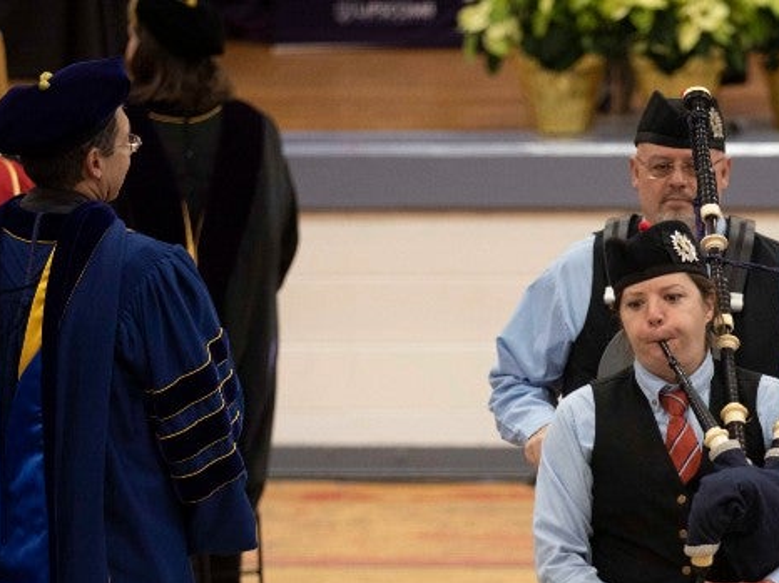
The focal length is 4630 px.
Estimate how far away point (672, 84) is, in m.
16.64
